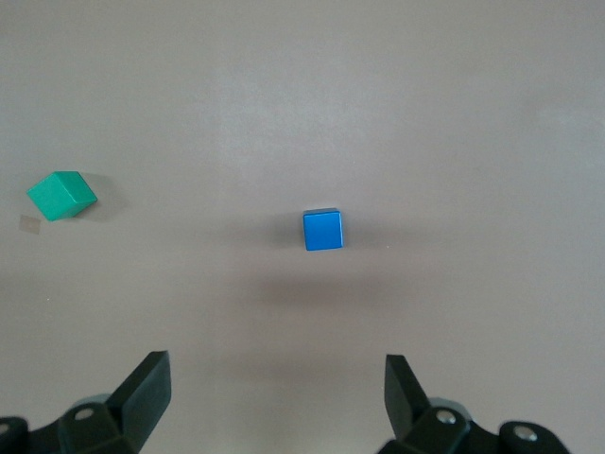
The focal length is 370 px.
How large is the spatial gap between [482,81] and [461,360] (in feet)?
1.37

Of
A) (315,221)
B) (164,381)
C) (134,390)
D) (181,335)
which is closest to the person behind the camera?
(134,390)

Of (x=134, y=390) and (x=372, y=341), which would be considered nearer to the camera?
(x=134, y=390)

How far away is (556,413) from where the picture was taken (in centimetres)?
58.6

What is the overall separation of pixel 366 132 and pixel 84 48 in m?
0.40

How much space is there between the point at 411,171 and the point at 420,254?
123mm

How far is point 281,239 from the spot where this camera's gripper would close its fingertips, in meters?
0.38

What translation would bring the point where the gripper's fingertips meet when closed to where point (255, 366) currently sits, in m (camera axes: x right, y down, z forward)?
(-0.067, 0.157, 0.409)

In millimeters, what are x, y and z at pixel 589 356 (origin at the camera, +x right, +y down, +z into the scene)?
(447, 200, 569)

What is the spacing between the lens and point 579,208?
531 millimetres

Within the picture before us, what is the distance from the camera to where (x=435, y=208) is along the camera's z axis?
530 millimetres

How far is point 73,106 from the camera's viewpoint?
0.51m

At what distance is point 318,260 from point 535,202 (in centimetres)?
32.8

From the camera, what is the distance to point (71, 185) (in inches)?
19.23

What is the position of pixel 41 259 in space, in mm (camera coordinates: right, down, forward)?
(-396, 47, 543)

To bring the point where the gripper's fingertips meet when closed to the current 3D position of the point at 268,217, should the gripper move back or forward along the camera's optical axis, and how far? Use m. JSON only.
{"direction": "forward", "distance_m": 0.369}

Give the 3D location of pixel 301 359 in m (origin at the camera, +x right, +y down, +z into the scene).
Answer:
(-0.006, 0.205, 0.570)

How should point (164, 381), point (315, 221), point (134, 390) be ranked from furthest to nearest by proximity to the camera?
point (315, 221), point (164, 381), point (134, 390)

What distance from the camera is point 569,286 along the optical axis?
1.806 feet

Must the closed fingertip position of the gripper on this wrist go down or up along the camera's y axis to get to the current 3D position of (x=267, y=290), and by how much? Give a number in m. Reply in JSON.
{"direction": "down", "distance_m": 0.034}

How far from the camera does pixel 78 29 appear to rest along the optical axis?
49.0 cm

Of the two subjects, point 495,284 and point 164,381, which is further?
point 495,284

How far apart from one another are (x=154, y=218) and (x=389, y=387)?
47.1 cm

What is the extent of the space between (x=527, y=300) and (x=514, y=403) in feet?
0.57

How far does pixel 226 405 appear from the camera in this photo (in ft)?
1.92

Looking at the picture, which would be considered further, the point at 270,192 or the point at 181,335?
the point at 181,335

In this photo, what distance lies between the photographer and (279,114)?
50.9cm
